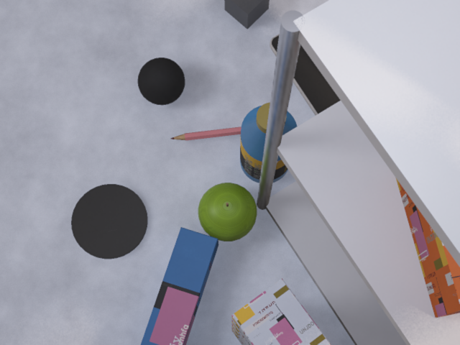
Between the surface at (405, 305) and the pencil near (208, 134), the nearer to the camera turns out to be the surface at (405, 305).
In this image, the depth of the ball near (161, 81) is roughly 863 mm.
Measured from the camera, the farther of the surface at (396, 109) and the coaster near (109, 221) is the coaster near (109, 221).
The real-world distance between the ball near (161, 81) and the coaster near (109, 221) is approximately 174 mm.
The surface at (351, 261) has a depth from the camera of 629 mm.
